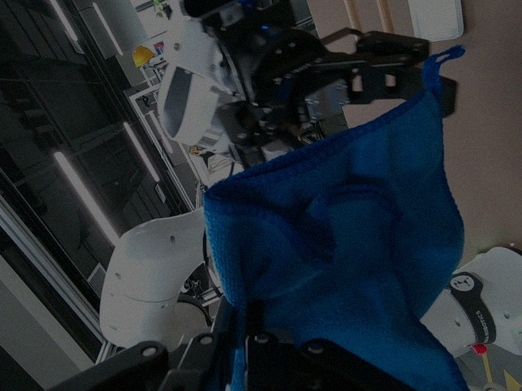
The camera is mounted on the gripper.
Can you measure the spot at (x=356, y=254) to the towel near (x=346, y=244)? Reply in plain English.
The actual distance between the spot at (x=356, y=254) and the towel near (x=346, y=244) is close to 0.9 cm.
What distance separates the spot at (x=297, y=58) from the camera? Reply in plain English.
From where the picture was taken, the spot at (x=297, y=58) is about 23.0 cm away.
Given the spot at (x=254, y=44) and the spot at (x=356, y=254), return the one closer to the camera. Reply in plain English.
Checking the spot at (x=254, y=44) against the spot at (x=356, y=254), the one with less depth is the spot at (x=356, y=254).
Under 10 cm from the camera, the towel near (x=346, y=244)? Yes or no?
no
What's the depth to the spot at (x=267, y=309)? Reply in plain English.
The range from the camera to the spot at (x=267, y=309) is 15.2 cm.
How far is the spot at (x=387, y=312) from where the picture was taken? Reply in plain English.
In this image, the depth of the spot at (x=387, y=312) is roughly 15.8 cm.
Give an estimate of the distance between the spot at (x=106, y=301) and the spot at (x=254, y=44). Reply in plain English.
A string stretched from the spot at (x=106, y=301) to the spot at (x=254, y=44) would measure 34.0 cm.
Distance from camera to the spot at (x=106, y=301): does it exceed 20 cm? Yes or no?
yes
